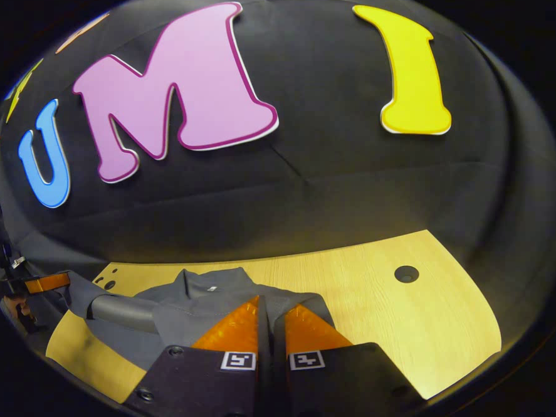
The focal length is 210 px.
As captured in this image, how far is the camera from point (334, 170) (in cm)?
31.4

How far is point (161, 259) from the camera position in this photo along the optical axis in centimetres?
46.1

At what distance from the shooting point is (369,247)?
0.43 m

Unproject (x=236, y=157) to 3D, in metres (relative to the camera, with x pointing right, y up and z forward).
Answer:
(-0.062, 0.087, 0.291)

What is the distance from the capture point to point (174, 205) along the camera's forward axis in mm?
341

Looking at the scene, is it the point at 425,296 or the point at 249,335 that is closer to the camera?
the point at 249,335

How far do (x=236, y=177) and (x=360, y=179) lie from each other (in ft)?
0.69

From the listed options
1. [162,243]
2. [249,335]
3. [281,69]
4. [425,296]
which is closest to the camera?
[249,335]

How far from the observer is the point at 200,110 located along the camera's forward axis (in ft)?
0.78

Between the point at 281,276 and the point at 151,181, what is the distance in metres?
0.34

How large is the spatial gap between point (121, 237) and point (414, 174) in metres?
0.69

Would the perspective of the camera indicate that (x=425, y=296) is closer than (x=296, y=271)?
Yes

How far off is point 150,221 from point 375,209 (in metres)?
0.47

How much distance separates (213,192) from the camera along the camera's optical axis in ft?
1.08

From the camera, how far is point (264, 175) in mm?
315

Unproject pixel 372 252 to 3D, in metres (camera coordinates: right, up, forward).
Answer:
(0.217, -0.113, 0.418)

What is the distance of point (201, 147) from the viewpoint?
0.900 ft

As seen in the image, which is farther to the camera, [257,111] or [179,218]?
[179,218]

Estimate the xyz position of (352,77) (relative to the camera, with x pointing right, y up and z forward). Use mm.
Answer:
(110, 211, 214)

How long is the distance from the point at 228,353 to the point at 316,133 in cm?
29.6

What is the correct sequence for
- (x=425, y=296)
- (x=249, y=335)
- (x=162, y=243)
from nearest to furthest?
(x=249, y=335) → (x=425, y=296) → (x=162, y=243)

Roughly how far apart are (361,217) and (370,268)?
0.12 meters

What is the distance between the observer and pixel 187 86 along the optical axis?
0.703 ft
